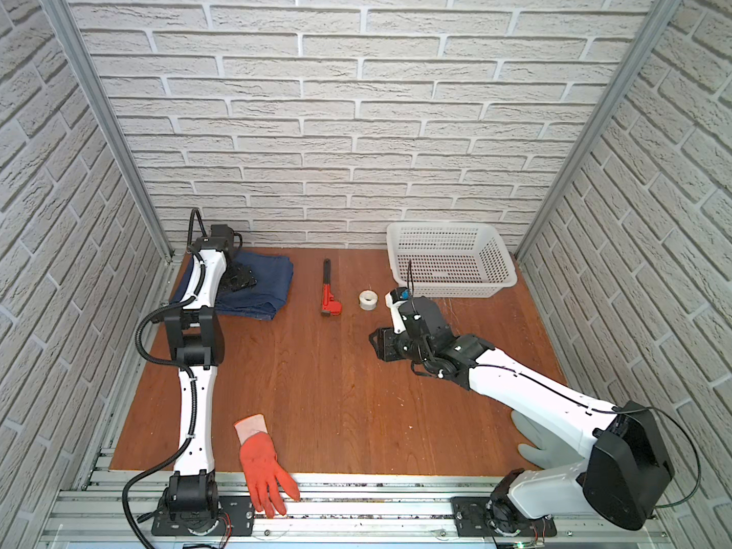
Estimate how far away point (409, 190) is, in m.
1.11
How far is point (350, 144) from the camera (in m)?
0.99
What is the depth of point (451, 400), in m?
0.92
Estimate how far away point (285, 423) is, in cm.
88.1
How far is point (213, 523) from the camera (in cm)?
71.7
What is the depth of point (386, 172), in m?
1.06
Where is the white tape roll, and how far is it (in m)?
(369, 300), 1.099 m
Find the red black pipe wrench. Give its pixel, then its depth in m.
(330, 306), 1.089 m
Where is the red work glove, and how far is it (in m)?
(266, 479), 0.785 m
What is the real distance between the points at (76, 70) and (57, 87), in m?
0.09
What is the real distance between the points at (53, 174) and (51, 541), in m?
0.72
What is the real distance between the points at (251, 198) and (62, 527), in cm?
89.7
